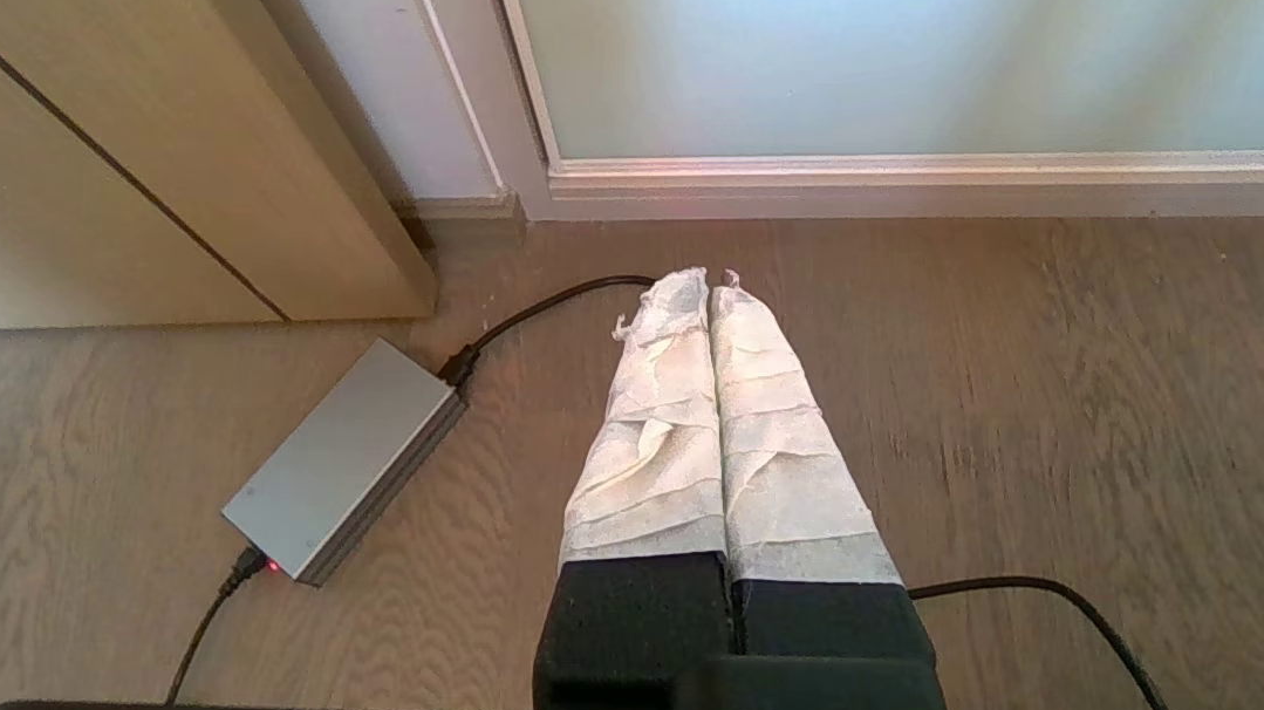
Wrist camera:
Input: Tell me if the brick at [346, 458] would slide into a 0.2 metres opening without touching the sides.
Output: Yes.
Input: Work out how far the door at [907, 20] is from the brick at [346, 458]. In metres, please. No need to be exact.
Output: 0.61 metres.
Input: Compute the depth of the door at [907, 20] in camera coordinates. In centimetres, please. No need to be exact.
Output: 61 centimetres.
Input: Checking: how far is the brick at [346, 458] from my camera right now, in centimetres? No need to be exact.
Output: 69 centimetres.
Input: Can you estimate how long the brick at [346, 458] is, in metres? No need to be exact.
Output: 0.21 metres.
